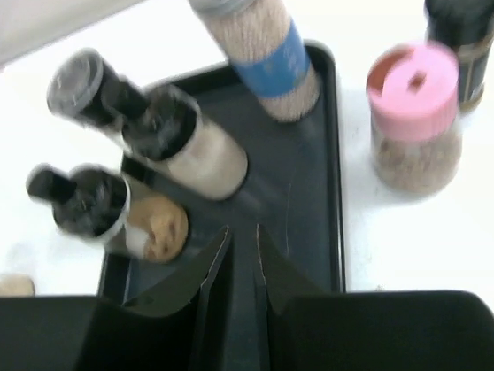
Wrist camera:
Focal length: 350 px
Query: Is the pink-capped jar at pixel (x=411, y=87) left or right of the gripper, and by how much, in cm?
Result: right by 8.9cm
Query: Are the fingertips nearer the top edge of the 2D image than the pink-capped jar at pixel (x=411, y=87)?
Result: no
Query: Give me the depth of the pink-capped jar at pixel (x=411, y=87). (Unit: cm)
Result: 18.6cm
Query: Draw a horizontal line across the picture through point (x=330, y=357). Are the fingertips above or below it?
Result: above
